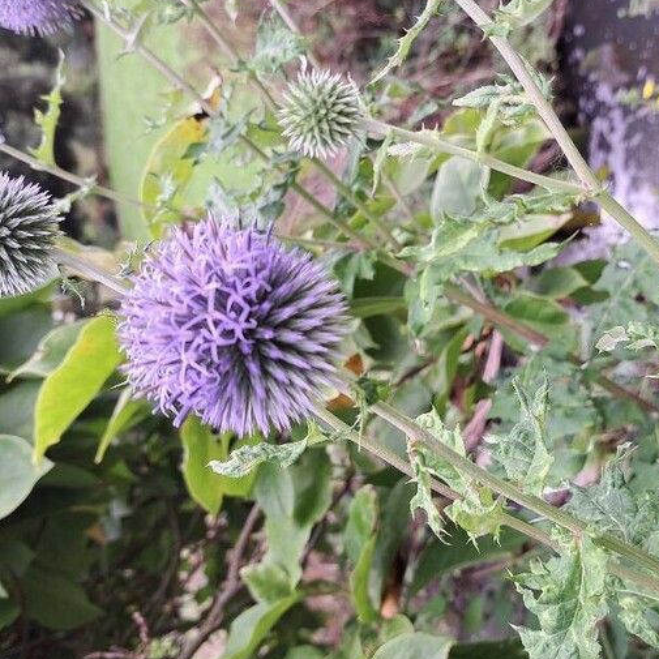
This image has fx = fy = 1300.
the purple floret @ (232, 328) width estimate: 5.2 centimeters
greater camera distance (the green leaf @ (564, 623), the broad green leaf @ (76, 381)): The broad green leaf
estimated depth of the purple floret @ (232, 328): 30.1 centimeters
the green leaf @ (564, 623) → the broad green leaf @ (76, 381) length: 20.6 centimeters
